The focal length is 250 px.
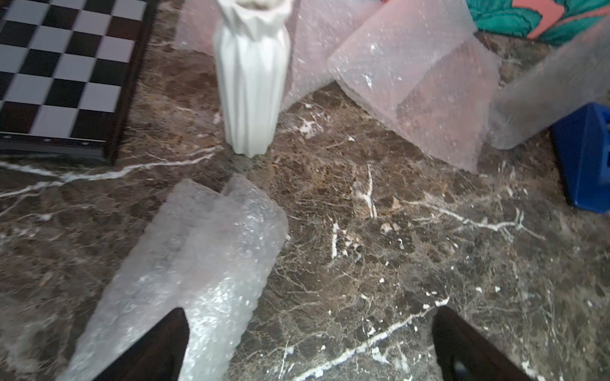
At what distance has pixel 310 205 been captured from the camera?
1.029 ft

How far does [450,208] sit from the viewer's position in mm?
354

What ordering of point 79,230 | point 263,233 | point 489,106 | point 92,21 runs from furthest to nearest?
point 489,106
point 92,21
point 79,230
point 263,233

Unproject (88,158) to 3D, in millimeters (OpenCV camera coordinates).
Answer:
(-220, -31, 262)

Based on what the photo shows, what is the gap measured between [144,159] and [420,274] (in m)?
0.347

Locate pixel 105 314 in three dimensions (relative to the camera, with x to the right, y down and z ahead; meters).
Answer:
(-0.136, 0.079, 0.181)

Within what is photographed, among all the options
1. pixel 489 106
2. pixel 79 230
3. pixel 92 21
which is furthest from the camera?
pixel 489 106

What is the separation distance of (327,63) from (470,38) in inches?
13.79

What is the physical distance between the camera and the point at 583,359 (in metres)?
0.325

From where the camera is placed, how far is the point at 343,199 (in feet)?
1.065

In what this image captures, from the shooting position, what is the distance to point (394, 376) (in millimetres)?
275

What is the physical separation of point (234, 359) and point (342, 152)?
0.819 ft

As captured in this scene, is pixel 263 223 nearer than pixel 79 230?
Yes

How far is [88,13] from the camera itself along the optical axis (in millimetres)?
297

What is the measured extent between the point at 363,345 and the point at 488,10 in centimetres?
62.1

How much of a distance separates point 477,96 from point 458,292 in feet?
1.053

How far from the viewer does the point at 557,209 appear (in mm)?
395

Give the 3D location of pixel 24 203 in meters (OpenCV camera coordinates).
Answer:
(-0.272, 0.011, 0.253)

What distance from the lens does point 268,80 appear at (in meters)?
0.202

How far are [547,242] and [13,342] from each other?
2.024ft

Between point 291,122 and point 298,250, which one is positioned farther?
point 291,122

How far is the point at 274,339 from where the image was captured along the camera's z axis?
263 millimetres

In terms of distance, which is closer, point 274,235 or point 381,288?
point 274,235
